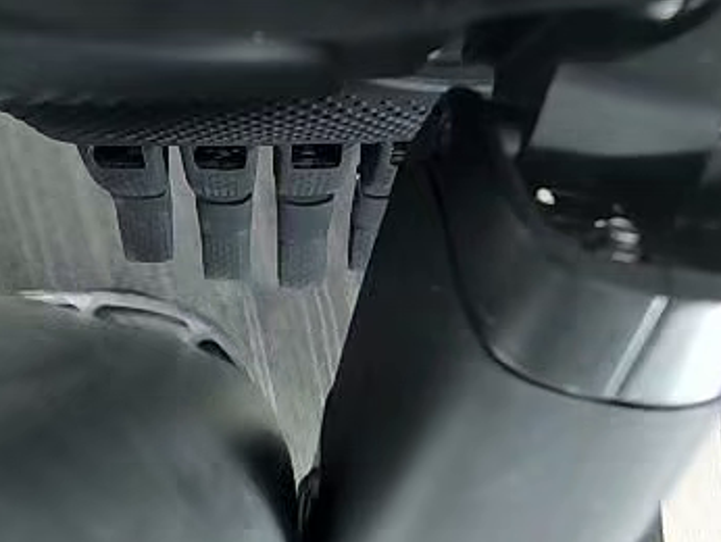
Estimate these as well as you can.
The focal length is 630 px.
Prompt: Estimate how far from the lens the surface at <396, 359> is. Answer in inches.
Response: Looks like 2.6 inches.

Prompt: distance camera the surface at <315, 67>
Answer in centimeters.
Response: About 6.2 centimeters from the camera.

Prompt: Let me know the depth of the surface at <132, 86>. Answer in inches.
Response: I'd estimate 2.5 inches.

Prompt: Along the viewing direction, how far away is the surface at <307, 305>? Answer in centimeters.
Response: I'd estimate 59.3 centimeters.

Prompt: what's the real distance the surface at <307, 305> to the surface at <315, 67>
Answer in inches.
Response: About 21.1 inches apart.

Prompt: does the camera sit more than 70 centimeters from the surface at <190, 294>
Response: No

